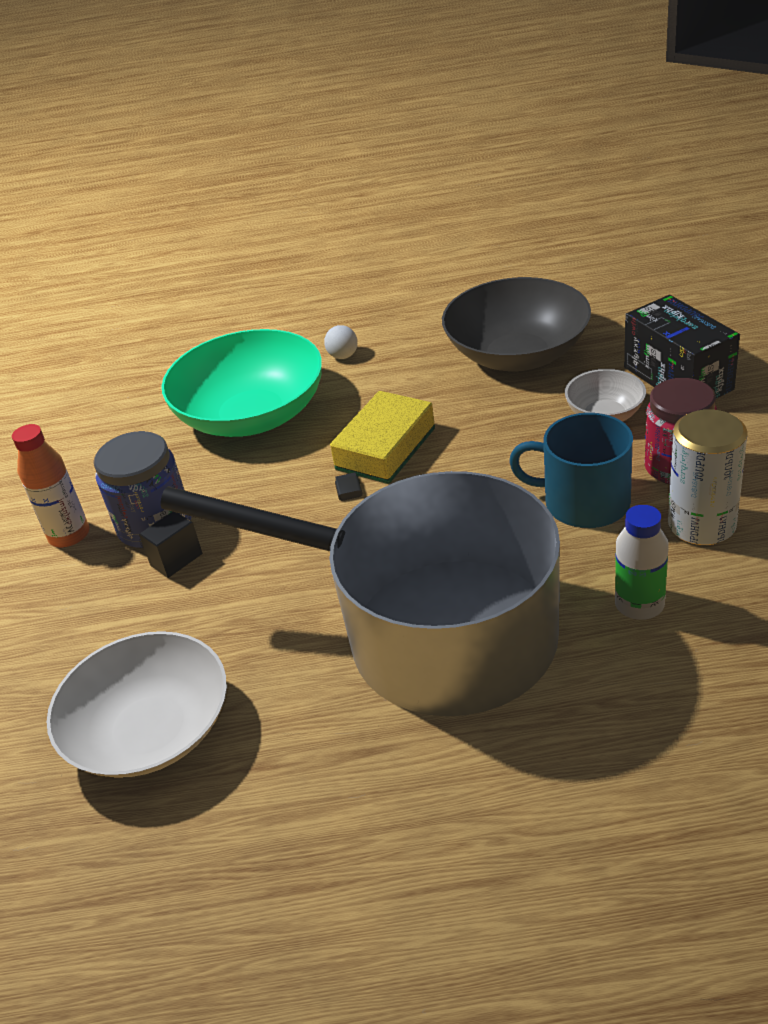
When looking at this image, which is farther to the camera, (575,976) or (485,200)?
(485,200)

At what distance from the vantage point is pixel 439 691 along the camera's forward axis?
92.1 centimetres

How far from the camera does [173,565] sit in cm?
112.0

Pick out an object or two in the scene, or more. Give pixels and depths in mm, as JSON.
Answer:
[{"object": "sponge", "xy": [383, 436], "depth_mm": 1200}, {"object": "mug", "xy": [583, 484], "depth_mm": 1065}]

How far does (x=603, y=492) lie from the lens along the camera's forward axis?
1.07 meters

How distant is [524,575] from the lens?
3.441 ft

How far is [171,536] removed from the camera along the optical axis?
1.10 meters

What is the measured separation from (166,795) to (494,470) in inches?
19.69

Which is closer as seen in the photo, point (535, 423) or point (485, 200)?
point (535, 423)

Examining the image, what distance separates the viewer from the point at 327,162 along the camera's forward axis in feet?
6.20

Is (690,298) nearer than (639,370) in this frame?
No

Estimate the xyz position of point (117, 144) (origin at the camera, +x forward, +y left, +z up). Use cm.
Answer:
(208.1, 51.2, 70.6)

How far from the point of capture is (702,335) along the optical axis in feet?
3.95

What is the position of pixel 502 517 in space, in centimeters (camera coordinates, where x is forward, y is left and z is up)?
(102.4, -11.2, -0.5)

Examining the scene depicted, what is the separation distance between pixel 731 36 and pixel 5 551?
1678 millimetres

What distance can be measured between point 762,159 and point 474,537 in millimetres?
989

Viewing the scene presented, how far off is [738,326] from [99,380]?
824 mm

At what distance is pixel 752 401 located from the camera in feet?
4.02
